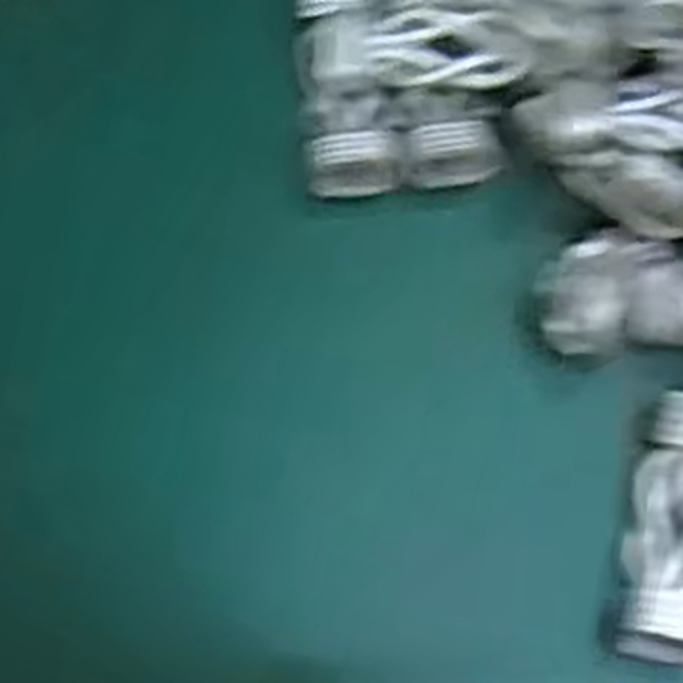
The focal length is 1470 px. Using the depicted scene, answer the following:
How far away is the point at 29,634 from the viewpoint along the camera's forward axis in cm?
25.3

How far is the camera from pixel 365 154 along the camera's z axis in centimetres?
26.3

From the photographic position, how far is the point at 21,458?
258 millimetres

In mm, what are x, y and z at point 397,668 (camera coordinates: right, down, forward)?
(10, 57, 263)

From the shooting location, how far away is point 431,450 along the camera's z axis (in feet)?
0.89

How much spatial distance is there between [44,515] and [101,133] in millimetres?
70

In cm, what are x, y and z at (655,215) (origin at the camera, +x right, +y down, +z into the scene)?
(5.4, -2.2, 25.3)

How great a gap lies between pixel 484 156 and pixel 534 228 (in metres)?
0.02

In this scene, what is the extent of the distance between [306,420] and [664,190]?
0.249 ft

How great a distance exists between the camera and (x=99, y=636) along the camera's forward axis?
25.4 cm

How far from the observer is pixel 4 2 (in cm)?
27.2

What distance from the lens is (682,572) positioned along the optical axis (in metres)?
0.26

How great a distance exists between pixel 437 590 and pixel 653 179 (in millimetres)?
83

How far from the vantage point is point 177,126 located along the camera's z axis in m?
0.27

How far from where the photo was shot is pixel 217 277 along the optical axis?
0.27m

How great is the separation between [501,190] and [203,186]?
0.183 feet

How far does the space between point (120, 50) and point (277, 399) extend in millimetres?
73

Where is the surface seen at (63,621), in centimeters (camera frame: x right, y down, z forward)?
(-4.7, 4.7, 25.4)
